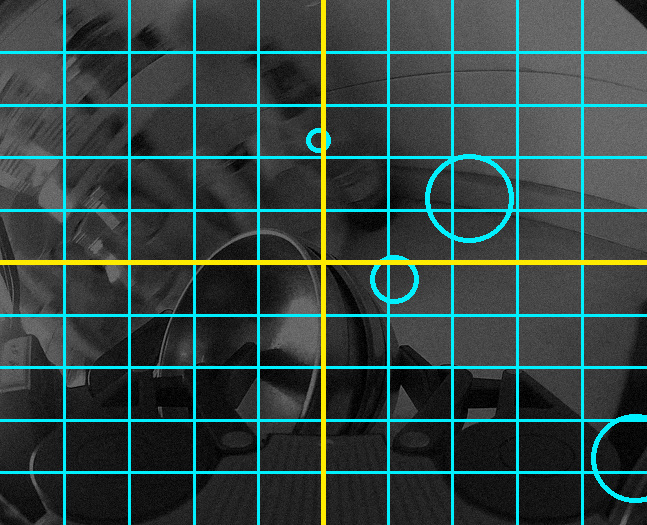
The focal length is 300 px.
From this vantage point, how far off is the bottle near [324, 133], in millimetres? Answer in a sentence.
That's 274 mm.
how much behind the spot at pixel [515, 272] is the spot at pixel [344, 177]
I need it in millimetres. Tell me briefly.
58 mm.
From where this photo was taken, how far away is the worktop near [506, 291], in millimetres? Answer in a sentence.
It's roughly 256 mm from the lens.
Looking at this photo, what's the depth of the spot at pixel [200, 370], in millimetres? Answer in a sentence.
That's 90 mm.
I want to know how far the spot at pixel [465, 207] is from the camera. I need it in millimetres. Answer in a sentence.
The depth is 328 mm.
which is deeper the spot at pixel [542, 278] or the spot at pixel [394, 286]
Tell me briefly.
The spot at pixel [394, 286], I'd say.
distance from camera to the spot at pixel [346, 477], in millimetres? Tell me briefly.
Somewhere near 46 mm.
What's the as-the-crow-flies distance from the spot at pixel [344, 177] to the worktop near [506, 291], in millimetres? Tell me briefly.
Approximately 207 mm.
